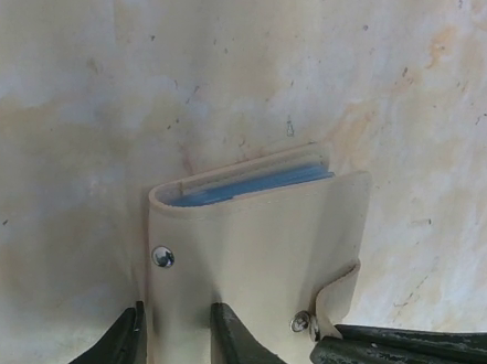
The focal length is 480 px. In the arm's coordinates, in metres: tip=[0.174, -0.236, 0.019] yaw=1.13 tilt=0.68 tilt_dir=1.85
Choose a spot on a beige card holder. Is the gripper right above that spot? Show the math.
Beige card holder: at (264, 247)
Spot straight below the gripper: (176, 315)
Error right in the image ≈ 0.026 m
Error up in the image ≈ 0.021 m
Image right, in the arm's axes = (cos(yaw), sin(yaw)) = (cos(1.13), sin(1.13)) = (0.427, 0.904)
Image up, in the arm's axes = (-sin(yaw), cos(yaw)) = (-0.904, 0.427)
Move = error right × image right + error up × image up = 0.026 × (0.427, 0.904) + 0.021 × (-0.904, 0.427) = (-0.008, 0.032) m
New position = tip + move = (0.174, -0.236) + (-0.008, 0.032) = (0.166, -0.204) m
Distance to move = √((-0.008)² + 0.032²) = 0.033 m
Lined up (within 0.02 m)? 0.033 ≥ 0.02, so no
